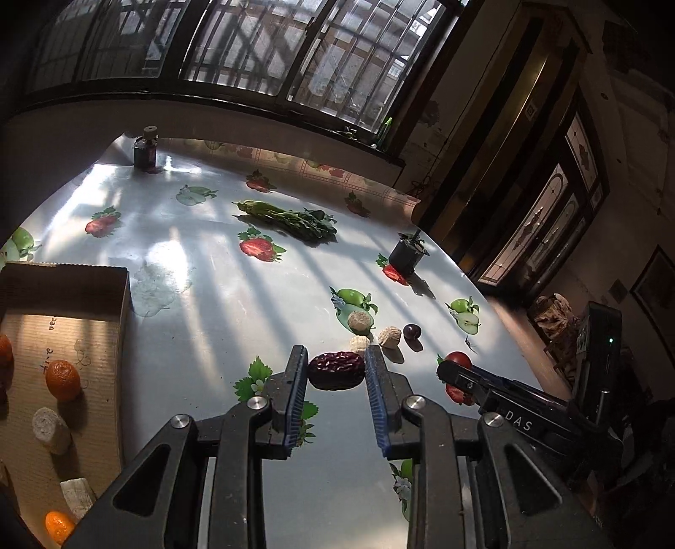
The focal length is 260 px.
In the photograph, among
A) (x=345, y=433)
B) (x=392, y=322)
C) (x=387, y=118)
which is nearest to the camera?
(x=345, y=433)

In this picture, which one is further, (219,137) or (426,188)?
(426,188)

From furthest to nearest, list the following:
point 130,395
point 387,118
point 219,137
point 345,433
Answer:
point 387,118 > point 219,137 > point 345,433 > point 130,395

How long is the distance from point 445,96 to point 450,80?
0.107 meters

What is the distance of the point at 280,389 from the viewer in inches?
3.28

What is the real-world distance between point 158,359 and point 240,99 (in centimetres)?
127.3

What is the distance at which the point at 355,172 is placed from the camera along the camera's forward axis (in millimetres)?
1302

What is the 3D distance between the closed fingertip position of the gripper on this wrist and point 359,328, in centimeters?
20.1

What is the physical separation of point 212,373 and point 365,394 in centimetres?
15.8

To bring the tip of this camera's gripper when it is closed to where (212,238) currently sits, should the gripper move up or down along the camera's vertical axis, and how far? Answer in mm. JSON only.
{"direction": "up", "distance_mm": 103}

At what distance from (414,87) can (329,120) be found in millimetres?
515

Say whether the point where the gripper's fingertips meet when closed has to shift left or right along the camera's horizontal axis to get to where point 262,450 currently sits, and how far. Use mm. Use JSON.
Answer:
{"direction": "left", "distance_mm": 21}

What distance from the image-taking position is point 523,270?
278.6 centimetres

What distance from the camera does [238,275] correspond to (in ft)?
1.036

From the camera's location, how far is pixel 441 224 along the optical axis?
138.3cm

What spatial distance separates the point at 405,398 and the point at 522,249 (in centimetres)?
321.5

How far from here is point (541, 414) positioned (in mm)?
107

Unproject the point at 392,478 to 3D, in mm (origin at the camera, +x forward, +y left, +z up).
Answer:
(193, -54, -185)

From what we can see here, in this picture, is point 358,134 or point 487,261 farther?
point 487,261

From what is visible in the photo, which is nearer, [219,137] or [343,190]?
[343,190]

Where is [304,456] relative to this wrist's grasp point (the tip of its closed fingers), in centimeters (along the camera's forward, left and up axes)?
(5.5, 2.7, -11.2)

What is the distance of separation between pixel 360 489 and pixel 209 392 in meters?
0.158

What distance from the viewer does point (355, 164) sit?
49.59 inches

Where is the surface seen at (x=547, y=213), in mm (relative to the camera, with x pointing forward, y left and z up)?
(2136, -2389, 800)

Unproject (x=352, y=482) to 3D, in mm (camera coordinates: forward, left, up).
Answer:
(180, -14, -174)

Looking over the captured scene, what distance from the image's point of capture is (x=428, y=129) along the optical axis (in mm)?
1222

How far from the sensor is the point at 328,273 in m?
0.402
